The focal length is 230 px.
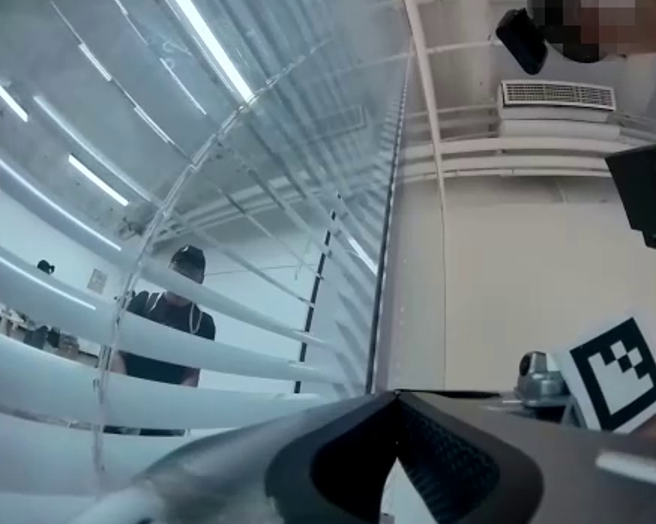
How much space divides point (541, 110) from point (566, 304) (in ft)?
4.78

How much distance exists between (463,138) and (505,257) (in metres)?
1.13

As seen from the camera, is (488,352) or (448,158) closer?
(488,352)

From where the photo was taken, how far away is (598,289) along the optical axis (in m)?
0.89

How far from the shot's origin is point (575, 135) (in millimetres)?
939

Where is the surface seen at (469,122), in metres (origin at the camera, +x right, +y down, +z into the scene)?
(1.138, -1.244, 1.527)

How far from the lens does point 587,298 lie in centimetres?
91.7

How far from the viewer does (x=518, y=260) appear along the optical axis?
1.29 meters

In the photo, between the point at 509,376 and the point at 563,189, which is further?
the point at 563,189

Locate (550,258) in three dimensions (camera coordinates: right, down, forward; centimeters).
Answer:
(162.8, -4.3, 117.2)

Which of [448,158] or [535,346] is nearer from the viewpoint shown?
[535,346]

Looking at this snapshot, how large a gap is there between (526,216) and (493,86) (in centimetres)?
118.6

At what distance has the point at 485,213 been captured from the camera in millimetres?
1588

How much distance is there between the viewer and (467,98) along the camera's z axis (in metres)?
1.49

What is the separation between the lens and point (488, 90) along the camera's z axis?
1.36 m

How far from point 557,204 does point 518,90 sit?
1.04 metres

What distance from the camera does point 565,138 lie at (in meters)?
0.97

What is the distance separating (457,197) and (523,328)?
1261mm

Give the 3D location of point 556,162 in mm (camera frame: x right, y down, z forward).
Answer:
(1695, -825, 1111)

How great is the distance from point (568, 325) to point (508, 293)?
19.46 inches

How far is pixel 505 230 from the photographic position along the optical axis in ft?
4.74
